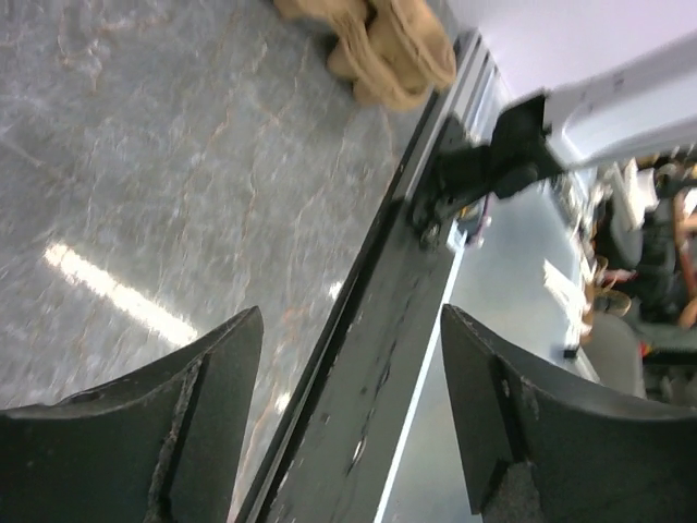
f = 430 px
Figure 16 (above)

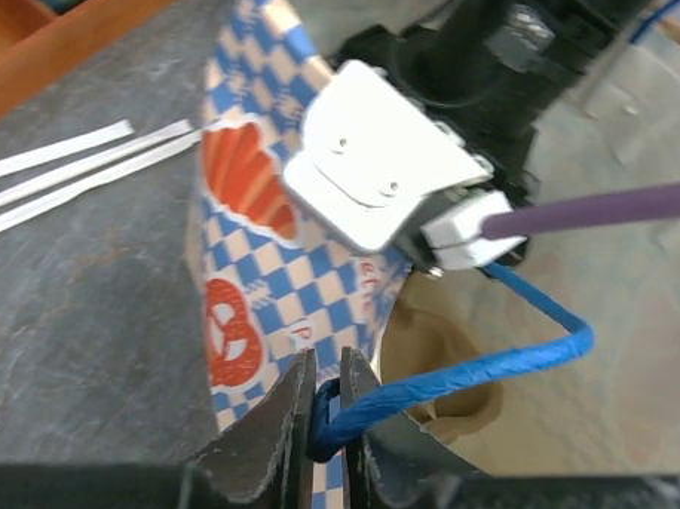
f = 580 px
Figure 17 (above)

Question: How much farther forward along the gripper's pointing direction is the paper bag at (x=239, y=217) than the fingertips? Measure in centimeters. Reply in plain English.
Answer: 10.7 centimetres ahead.

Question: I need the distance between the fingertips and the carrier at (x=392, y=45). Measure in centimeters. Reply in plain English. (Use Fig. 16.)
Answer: Approximately 29.2 centimetres.

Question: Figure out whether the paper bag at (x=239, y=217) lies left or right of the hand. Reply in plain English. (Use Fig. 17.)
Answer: Left for the paper bag at (x=239, y=217).

